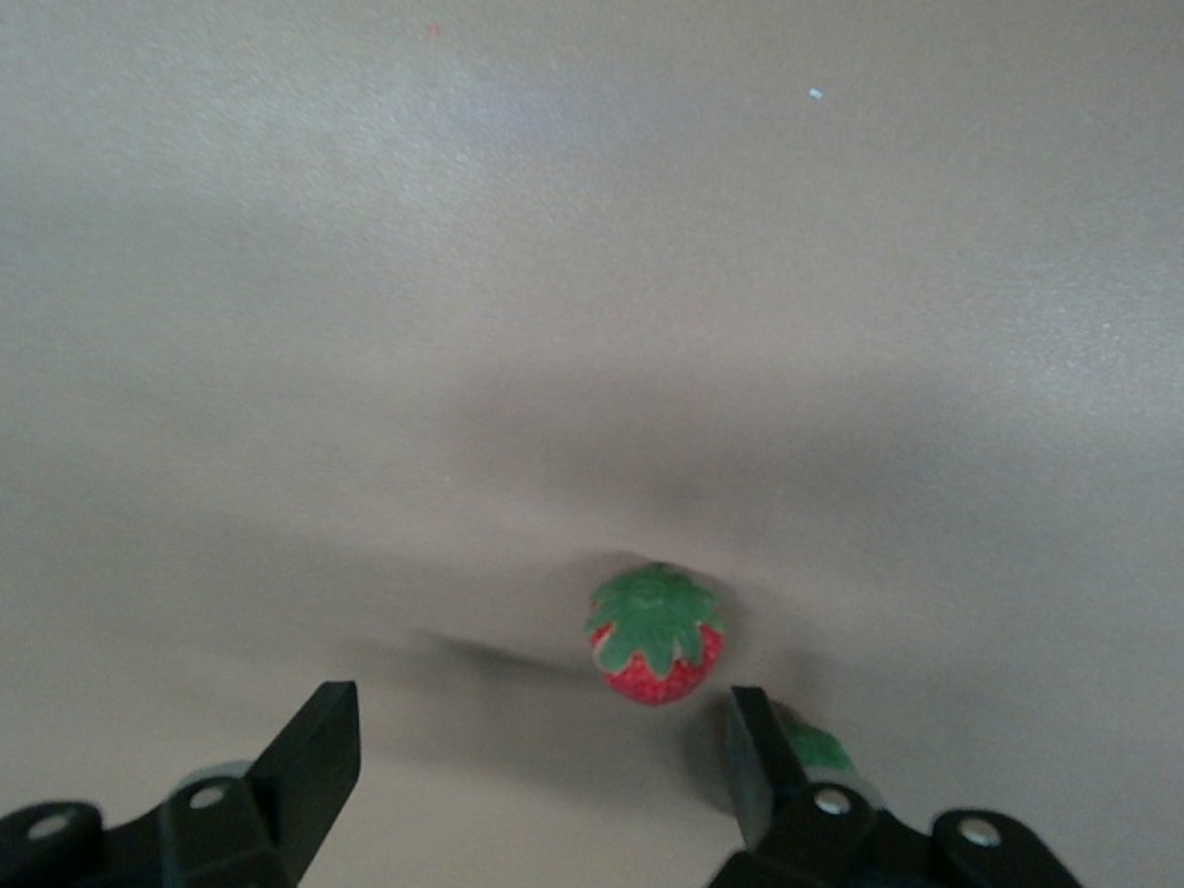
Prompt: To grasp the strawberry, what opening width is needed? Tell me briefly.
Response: It measures about 3.0 centimetres.

